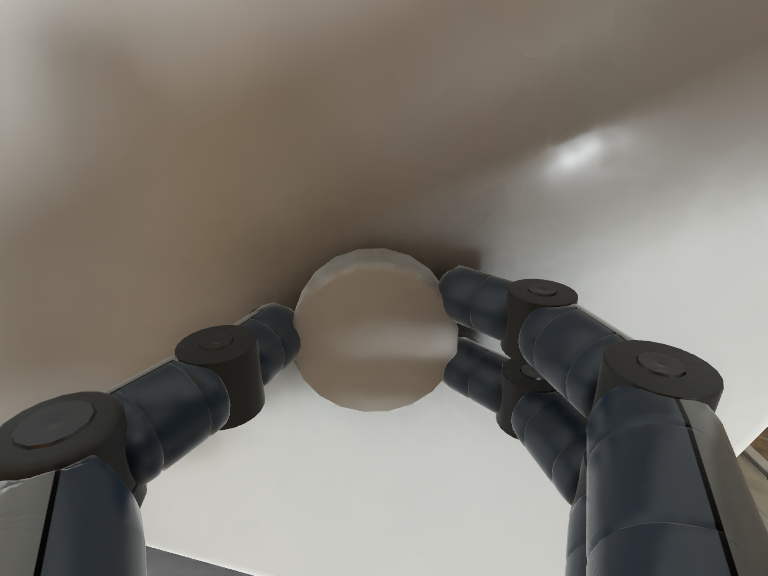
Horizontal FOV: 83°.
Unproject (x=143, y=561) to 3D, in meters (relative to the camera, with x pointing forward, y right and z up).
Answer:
(0.062, -0.035, -0.039)

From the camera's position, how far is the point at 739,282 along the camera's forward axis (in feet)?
0.457

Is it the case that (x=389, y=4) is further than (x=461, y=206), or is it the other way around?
(x=461, y=206)

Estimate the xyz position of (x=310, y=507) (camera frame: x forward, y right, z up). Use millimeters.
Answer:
(177, -30, -89)

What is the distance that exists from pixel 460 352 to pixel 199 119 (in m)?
0.097

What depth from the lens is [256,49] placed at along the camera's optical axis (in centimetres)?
11.2

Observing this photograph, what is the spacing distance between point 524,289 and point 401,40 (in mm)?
71

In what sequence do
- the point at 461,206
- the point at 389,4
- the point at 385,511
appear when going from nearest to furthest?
the point at 389,4, the point at 461,206, the point at 385,511

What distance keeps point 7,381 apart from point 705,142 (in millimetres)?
236

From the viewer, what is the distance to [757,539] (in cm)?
4.5

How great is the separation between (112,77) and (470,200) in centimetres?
10.2

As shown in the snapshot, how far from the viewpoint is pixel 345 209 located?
0.422ft

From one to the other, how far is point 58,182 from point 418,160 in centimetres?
10.4

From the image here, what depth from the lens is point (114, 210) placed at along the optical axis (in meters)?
0.128

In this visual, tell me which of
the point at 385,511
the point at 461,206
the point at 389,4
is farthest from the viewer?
the point at 385,511

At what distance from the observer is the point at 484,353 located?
4.81 inches

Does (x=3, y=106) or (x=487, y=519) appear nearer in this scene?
(x=3, y=106)

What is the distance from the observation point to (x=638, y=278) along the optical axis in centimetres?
13.8

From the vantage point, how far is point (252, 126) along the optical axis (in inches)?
4.70

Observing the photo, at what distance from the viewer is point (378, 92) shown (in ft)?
0.382

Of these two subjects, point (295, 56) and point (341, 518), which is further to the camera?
point (341, 518)

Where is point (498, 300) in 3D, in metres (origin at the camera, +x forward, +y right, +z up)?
(0.106, 0.028, -0.003)

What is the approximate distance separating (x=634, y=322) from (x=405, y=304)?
83 millimetres
